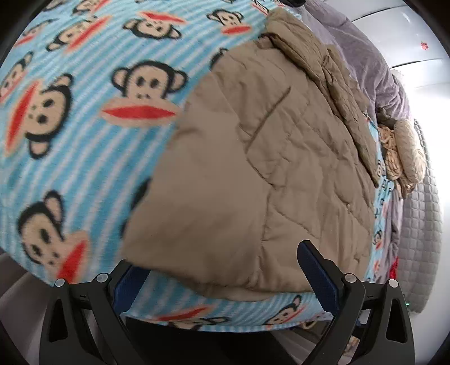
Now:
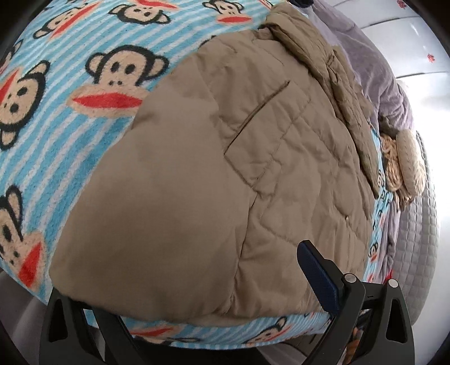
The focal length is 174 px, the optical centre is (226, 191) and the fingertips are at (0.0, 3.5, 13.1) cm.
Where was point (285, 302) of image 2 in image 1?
[301, 277]
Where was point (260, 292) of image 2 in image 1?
[280, 267]
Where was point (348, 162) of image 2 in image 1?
[346, 155]
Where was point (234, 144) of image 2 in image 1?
[251, 146]
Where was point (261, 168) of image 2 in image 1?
[273, 165]
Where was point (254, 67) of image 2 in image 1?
[262, 80]
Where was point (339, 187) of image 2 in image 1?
[339, 178]
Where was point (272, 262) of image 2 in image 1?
[288, 242]
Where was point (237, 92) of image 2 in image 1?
[250, 103]
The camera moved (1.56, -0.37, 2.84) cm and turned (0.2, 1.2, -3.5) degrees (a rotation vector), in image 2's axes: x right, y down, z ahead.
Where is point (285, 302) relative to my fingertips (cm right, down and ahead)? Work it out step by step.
Same point in image 1: (301, 277)
Lens distortion: too large to triangulate
Estimated depth ~ 12.7 cm
Right of the camera ~ 5.4 cm
Down from the camera ~ 10.1 cm
From the fingertips = (right, down, depth) - fingertips = (5.4, 10.1, 12.7) - (0.0, 3.5, 13.1) = (5.4, 6.6, -0.4) cm
Between the fingers? no
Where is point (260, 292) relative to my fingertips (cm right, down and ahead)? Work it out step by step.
Same point in image 1: (280, 267)
Lens distortion: too large to triangulate
Estimated depth ~ 11.5 cm
Right of the camera ~ 2.6 cm
Down from the camera ~ 7.7 cm
From the fingertips = (right, down, depth) - fingertips = (2.6, 7.7, 11.5) - (0.0, 3.5, 13.1) = (2.6, 4.2, -1.6) cm
Between the fingers? no
